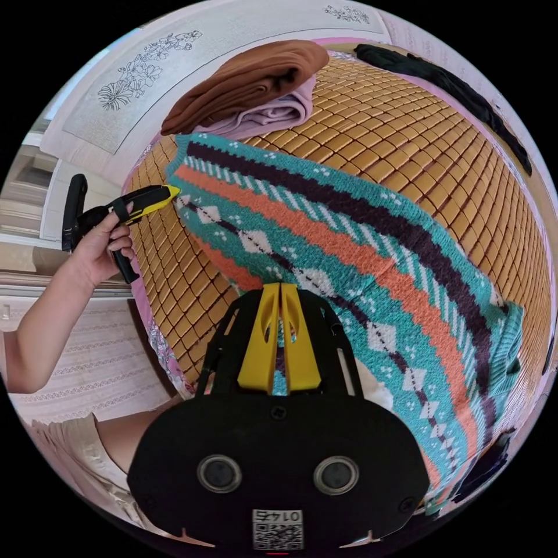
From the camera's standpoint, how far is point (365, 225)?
139 mm

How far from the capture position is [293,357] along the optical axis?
69 millimetres

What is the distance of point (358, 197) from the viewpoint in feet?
0.455

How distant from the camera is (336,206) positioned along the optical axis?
147 mm

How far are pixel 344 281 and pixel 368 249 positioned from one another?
0.039 m

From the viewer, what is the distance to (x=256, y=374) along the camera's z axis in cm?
6.2

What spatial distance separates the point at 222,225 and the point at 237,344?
0.161 metres

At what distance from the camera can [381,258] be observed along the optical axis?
135 millimetres

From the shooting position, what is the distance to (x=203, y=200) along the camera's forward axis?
0.202 metres

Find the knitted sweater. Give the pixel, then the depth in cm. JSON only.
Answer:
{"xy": [360, 244], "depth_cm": 14.1}

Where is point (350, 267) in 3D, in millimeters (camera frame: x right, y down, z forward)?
(69, -16, 144)

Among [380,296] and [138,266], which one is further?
[138,266]

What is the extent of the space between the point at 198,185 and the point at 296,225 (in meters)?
0.175

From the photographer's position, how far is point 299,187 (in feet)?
0.518

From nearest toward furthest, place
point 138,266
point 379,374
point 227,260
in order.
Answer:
point 379,374, point 227,260, point 138,266

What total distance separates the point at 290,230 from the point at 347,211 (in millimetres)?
61

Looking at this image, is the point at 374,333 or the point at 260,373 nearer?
the point at 260,373

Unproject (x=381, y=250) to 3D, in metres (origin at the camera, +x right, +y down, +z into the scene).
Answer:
(0.099, -0.031, 0.135)
